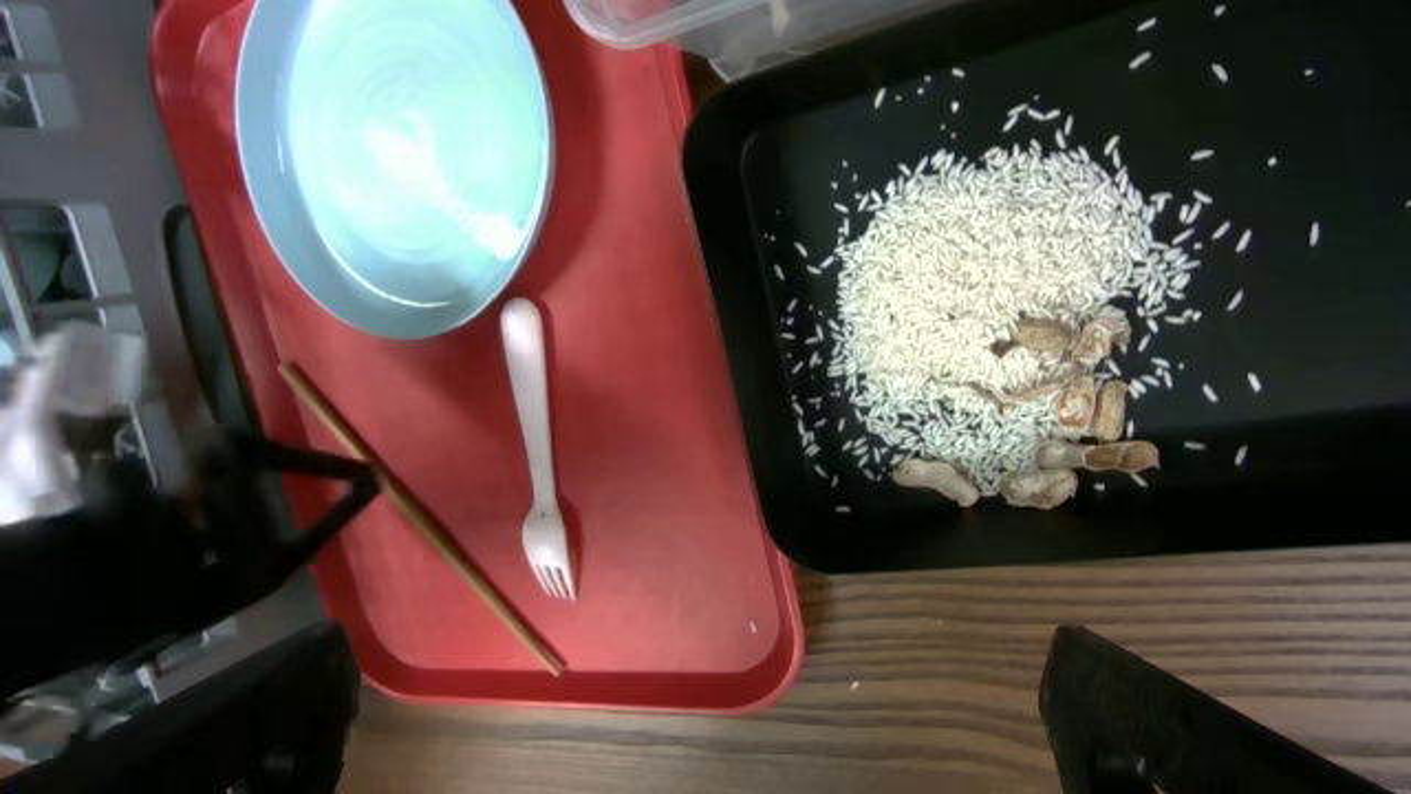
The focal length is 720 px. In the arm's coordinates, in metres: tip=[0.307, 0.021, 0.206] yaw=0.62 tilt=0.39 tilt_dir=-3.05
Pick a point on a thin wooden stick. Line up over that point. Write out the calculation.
Thin wooden stick: pixel (296, 378)
Spot straight below the gripper: (877, 367)
Gap right in the picture ~ -0.326 m
Gap up in the picture ~ -0.031 m
Picture right, in the arm's axes = (cos(yaw), sin(yaw)) = (cos(0.62), sin(0.62)) = (0.814, 0.581)
Picture up, in the arm's axes = (-sin(yaw), cos(yaw)) = (-0.581, 0.814)
Move = gap right * picture right + gap up * picture up = -0.326 * (0.814, 0.581) + (-0.031) * (-0.581, 0.814) = (-0.247, -0.215) m
New position = tip + move = (0.307, 0.021) + (-0.247, -0.215) = (0.060, -0.194) m
Distance to move = sqrt((-0.247)**2 + (-0.215)**2) = 0.327 m
Already lined up (within 0.02 m)? 0.327 >= 0.02, so no
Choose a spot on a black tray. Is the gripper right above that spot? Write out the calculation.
Black tray: pixel (1315, 331)
Spot straight below the gripper: (877, 367)
Gap right in the picture ~ 0.141 m
Gap up in the picture ~ 0.024 m
Picture right, in the arm's axes = (cos(yaw), sin(yaw)) = (cos(0.62), sin(0.62)) = (0.814, 0.581)
Picture up, in the arm's axes = (-sin(yaw), cos(yaw)) = (-0.581, 0.814)
Move = gap right * picture right + gap up * picture up = 0.141 * (0.814, 0.581) + 0.024 * (-0.581, 0.814) = (0.101, 0.101) m
New position = tip + move = (0.307, 0.021) + (0.101, 0.101) = (0.408, 0.122) m
Distance to move = sqrt(0.101**2 + 0.101**2) = 0.143 m
Lined up (within 0.02 m)? 0.143 >= 0.02, so no
